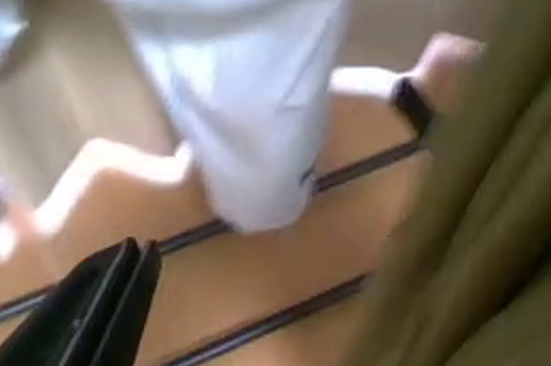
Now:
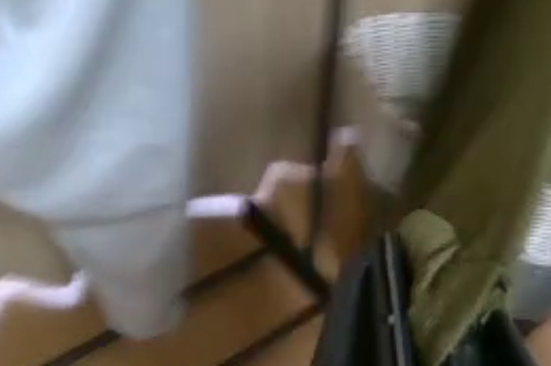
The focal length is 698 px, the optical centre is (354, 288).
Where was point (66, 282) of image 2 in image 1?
[170, 152]
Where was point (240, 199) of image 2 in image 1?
[393, 78]
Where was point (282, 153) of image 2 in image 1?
[457, 20]
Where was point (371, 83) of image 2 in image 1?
out of view
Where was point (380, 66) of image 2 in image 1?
out of view
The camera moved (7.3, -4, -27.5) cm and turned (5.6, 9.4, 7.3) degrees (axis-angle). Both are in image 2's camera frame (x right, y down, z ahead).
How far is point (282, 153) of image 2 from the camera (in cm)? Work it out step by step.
Same point in image 1: (457, 20)
Lens distortion: small
Corrected for the turn = (457, 20) rotated by (-5.6, -9.4, -7.3) degrees = (311, 94)
Parallax in y = 94 - 153 = -59 px
Pixels from centre = 94 - 288 = -194 px
Depth = (focal length * move down - pixels from centre * move ahead) / parallax = (698 * (-4) - (-194) * (-27.5)) / (-59) = (-2792 - 5335) / (-59) = -8127 / (-59) = 137.7 cm
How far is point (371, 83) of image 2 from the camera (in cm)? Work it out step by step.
Same point in image 1: out of view, so can't triangulate
Depth by eye ≈ 96.9 cm
